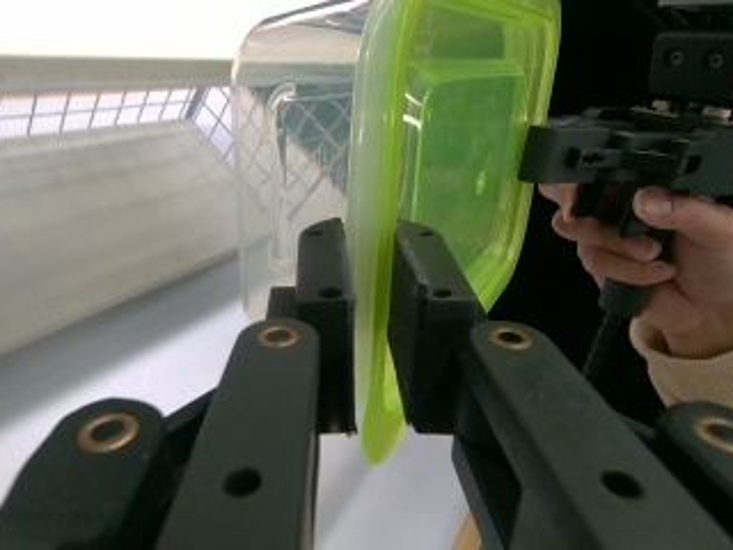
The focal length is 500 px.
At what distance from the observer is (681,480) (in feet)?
0.195

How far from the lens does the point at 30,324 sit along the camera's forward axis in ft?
0.932

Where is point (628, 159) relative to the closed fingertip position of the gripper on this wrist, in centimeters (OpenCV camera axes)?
(11.5, -4.5, 11.2)

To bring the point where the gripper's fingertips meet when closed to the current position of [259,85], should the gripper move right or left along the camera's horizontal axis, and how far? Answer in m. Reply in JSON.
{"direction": "left", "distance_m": 0.034}

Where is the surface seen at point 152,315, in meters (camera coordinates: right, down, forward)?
(-0.157, 0.029, 0.354)

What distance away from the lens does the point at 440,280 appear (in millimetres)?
88

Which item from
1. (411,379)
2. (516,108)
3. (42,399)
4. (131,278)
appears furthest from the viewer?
(131,278)

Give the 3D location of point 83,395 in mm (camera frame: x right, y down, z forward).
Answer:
(-173, 73, 291)

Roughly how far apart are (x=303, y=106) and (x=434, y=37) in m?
0.053

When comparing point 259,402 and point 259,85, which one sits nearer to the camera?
point 259,402

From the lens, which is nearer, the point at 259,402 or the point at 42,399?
the point at 259,402

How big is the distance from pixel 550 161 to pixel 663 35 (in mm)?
119

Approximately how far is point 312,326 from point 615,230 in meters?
0.233

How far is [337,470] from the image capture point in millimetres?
374

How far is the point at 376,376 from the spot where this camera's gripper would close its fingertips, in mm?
29

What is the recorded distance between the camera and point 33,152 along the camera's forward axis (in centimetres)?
35.6

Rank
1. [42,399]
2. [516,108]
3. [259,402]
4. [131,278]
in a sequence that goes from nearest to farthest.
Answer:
1. [259,402]
2. [516,108]
3. [42,399]
4. [131,278]

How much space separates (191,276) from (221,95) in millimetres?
268

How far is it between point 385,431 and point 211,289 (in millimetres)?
307

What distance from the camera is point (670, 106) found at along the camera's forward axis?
269 mm

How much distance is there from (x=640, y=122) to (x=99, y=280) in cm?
34.1

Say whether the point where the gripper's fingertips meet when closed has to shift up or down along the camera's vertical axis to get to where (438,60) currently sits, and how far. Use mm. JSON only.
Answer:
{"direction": "up", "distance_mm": 72}

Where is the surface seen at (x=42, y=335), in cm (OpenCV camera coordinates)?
(-19.9, 3.7, 29.0)

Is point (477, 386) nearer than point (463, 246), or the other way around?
point (477, 386)

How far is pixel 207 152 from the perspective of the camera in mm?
485

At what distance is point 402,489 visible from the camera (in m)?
0.403

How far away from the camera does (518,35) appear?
0.189 metres
